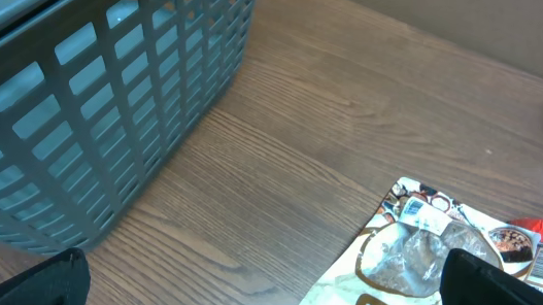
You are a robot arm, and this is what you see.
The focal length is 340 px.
### How far in front of the end effector tip, along its axis, is the basket near (x=71, y=96), in cm?
10.6 cm

### Can you confirm the basket near (x=71, y=96) lies to the right of the end effector?
No

